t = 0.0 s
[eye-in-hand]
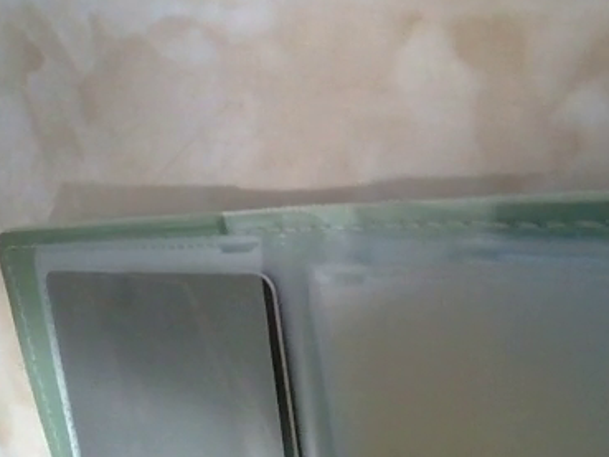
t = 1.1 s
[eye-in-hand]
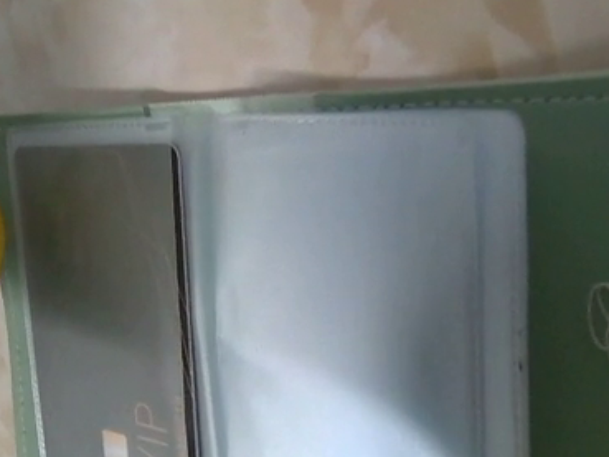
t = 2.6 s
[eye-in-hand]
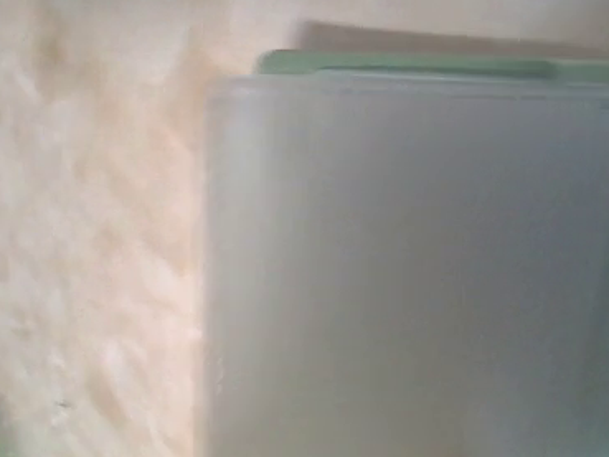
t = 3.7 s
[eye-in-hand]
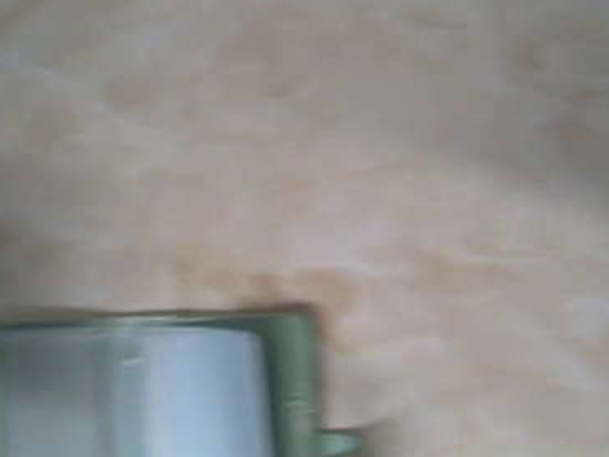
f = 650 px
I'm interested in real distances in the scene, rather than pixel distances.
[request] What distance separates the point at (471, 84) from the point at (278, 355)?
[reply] 11cm.
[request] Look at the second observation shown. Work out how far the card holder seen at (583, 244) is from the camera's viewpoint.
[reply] 10cm.
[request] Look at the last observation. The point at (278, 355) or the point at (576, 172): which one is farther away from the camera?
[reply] The point at (278, 355).
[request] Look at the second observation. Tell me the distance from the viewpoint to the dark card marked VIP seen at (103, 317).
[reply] 15cm.
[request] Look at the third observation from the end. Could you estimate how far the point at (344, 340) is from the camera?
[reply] 12cm.
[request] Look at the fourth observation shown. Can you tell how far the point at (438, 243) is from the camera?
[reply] 21cm.
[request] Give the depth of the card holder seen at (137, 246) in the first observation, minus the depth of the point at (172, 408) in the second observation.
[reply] -3cm.
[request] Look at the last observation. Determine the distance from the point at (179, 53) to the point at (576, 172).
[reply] 15cm.
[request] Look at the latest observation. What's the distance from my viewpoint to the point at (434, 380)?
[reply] 21cm.
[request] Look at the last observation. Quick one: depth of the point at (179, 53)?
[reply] 26cm.
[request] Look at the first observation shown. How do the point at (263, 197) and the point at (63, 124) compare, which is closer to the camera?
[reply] The point at (263, 197).
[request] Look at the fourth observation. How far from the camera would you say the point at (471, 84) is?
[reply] 21cm.
